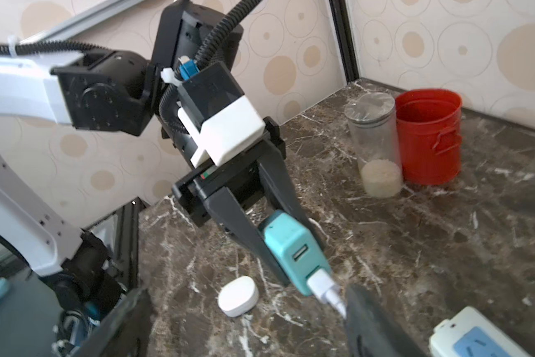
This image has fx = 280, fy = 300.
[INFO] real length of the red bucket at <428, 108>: 14.4 cm
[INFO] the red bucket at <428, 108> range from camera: 45.3 cm
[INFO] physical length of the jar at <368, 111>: 16.2 cm
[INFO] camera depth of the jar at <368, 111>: 39.6 cm
